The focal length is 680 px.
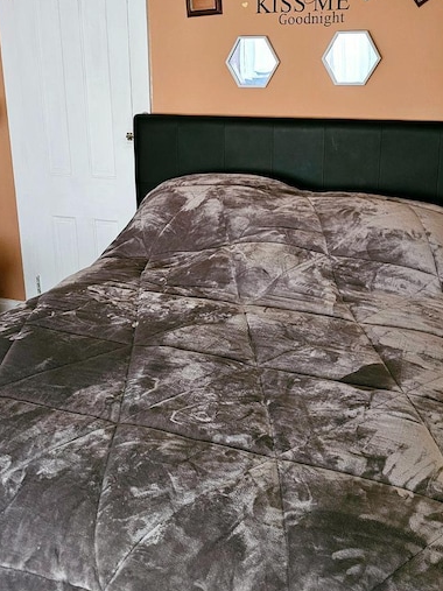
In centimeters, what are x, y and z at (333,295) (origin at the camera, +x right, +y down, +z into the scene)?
(35, 0, 212)

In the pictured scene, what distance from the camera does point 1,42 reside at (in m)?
3.19

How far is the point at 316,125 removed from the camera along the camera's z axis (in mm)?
2767

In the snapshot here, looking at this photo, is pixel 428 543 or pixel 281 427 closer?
pixel 428 543

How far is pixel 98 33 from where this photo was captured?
119 inches

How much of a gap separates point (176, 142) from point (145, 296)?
3.54 feet

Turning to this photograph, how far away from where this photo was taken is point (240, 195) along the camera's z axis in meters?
2.57

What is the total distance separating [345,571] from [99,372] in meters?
0.79

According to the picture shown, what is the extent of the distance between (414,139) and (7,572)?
2.13 m

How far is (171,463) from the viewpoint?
132 cm

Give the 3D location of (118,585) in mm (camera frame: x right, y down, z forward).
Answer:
(-170, 473, 1143)

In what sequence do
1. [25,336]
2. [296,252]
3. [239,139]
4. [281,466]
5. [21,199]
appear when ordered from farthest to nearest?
[21,199] → [239,139] → [296,252] → [25,336] → [281,466]

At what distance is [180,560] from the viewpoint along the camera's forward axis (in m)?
1.15

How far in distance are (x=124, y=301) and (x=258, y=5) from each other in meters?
1.46

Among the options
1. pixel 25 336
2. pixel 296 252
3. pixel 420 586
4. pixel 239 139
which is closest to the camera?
pixel 420 586

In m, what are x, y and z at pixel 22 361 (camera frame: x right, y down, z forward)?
(-0.50, 0.17, 1.72)

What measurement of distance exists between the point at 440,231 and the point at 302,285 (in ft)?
1.79

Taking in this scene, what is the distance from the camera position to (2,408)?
59.8 inches

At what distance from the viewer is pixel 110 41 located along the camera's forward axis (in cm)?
302

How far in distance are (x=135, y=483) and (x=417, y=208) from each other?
1.59m

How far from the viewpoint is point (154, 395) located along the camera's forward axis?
5.12 feet

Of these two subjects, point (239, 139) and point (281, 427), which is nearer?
point (281, 427)

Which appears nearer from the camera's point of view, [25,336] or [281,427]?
[281,427]
